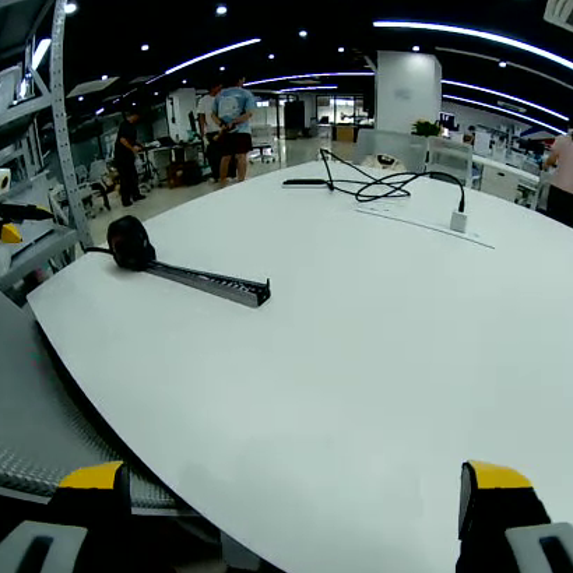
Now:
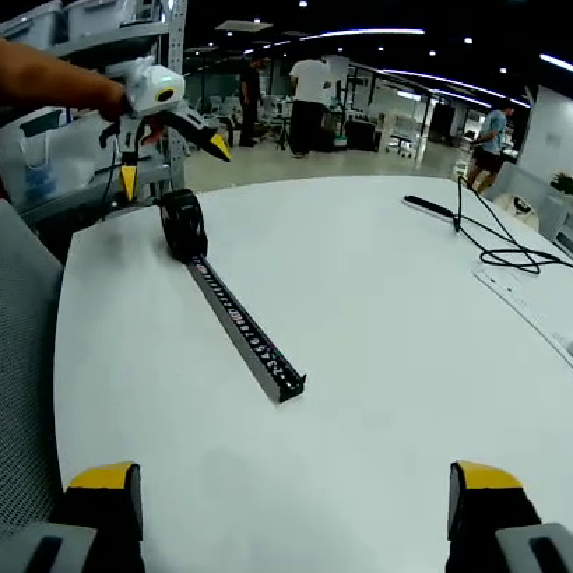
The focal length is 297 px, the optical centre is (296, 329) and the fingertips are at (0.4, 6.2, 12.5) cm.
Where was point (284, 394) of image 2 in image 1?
[260, 298]
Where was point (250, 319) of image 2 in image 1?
[213, 274]
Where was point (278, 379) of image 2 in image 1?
[252, 291]
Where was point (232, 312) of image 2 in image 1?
[198, 276]
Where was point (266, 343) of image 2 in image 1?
[231, 280]
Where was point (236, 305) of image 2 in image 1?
[198, 273]
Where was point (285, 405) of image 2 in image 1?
[263, 305]
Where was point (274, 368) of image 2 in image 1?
[245, 289]
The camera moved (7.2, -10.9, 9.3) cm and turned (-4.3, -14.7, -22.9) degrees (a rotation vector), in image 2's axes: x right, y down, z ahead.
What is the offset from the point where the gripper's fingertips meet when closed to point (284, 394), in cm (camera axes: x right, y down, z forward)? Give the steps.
Same point in image 1: (260, 298)
Lens distortion: small
Corrected for the turn = (260, 298) rotated by (4.3, 14.7, 22.9) degrees = (354, 279)
Shift in y = 279 - 394 = -115 px
Pixels from centre = 279 - 329 = -50 px
Depth = (focal length * move down - pixels from centre * move ahead) / shift = (297 * (-10.9) - (-50) * 9.3) / (-115) = (-3237.3 - (-465)) / (-115) = -2772.3 / (-115) = 24.1 cm
Right of the camera = (x - centre x) * depth / focal length = (284 - 296) * 24.1 / 297 = -1.0 cm
Down from the camera = (y - centre y) * depth / focal length = (394 - 329) * 24.1 / 297 = 5.3 cm
Offset = (right, down, depth) - fingertips = (-1.0, 5.3, 24.1) - (0.4, 6.2, 12.5) = (-1.4, -0.9, 11.6) cm
Would the fingertips close on that exact spot? no
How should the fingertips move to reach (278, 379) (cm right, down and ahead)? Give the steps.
Same point in image 1: (252, 291)
Lens distortion: small
Corrected for the turn = (252, 291) rotated by (4.3, 14.7, 22.9) degrees = (350, 269)
Shift in y = 269 - 379 = -110 px
Pixels from centre = 269 - 329 = -60 px
Depth = (focal length * move down - pixels from centre * move ahead) / shift = (297 * (-10.9) - (-60) * 9.3) / (-110) = (-3237.3 - (-558)) / (-110) = -2679.3 / (-110) = 24.4 cm
Right of the camera = (x - centre x) * depth / focal length = (278 - 296) * 24.4 / 297 = -1.5 cm
Down from the camera = (y - centre y) * depth / focal length = (379 - 329) * 24.4 / 297 = 4.1 cm
Offset = (right, down, depth) - fingertips = (-1.5, 4.1, 24.4) - (0.4, 6.2, 12.5) = (-1.9, -2.1, 11.9) cm
Would the fingertips close on that exact spot? no
